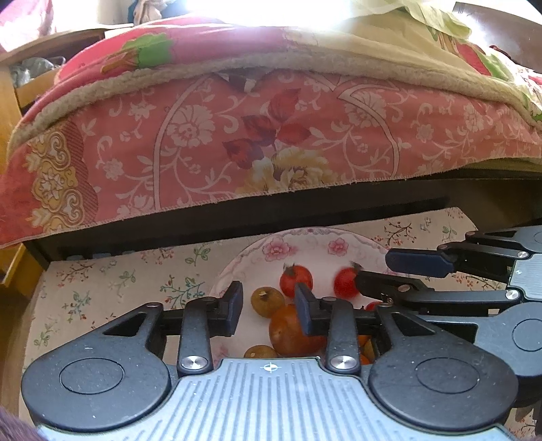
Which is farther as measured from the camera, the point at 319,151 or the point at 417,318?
the point at 319,151

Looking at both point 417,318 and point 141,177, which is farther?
point 141,177

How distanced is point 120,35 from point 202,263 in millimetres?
265

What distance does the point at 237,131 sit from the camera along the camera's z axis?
0.210 metres

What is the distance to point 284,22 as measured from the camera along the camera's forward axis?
0.560 ft

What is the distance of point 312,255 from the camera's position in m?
0.236

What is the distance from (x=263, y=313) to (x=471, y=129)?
1.045 feet

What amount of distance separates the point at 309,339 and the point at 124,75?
10.08 inches

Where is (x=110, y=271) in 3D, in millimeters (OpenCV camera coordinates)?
(-179, 47, 242)

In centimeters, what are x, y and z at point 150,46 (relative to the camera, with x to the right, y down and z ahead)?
(-9.9, -15.1, 15.3)

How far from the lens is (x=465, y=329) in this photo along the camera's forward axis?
7.4cm

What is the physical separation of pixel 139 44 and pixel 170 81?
0.162 feet

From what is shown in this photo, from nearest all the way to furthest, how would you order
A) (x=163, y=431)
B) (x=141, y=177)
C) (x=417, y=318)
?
(x=163, y=431), (x=417, y=318), (x=141, y=177)

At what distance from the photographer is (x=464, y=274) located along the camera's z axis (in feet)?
0.725

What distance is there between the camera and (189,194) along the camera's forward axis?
0.761 ft

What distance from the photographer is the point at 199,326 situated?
0.082m

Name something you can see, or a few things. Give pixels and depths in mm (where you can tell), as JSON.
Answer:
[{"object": "red tomato", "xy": [295, 280]}, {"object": "flowered cloth", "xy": [102, 282], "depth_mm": 231}, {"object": "plate", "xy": [305, 237], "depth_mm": 234}, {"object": "big tomato", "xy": [291, 334], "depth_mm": 160}, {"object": "bed", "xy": [271, 136], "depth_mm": 217}, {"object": "brown fruit", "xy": [267, 302], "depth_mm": 191}]

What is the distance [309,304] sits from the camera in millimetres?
113
